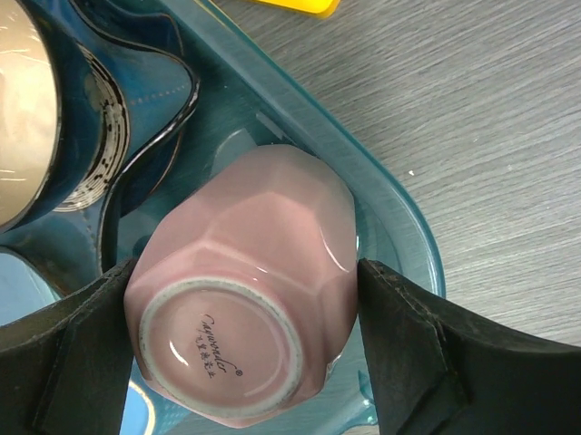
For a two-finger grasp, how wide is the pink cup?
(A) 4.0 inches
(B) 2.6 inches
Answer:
(B)
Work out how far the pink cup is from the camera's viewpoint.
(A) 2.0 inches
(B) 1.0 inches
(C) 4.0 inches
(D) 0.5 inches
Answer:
(C)
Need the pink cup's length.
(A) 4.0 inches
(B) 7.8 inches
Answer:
(A)
